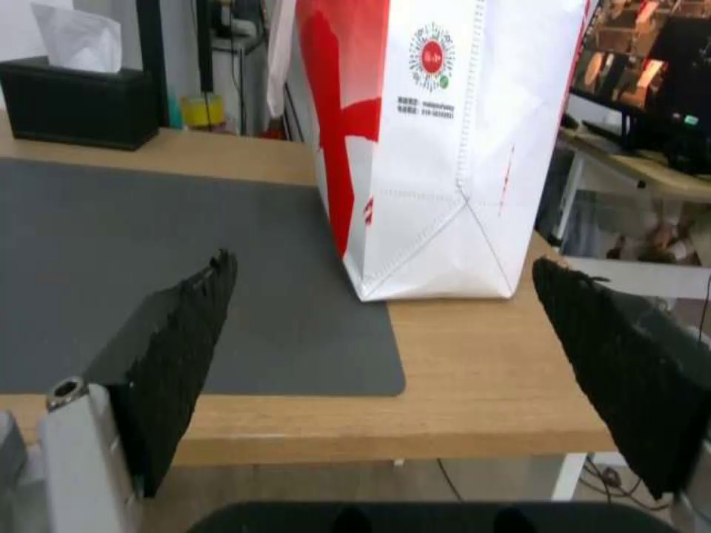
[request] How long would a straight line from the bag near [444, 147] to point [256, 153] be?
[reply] I get 49.4 cm.
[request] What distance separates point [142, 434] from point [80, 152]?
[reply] It's about 73.0 cm.
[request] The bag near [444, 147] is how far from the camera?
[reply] The camera is 37.1 cm from the bag near [444, 147].
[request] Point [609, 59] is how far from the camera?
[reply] 131.3 cm or so.
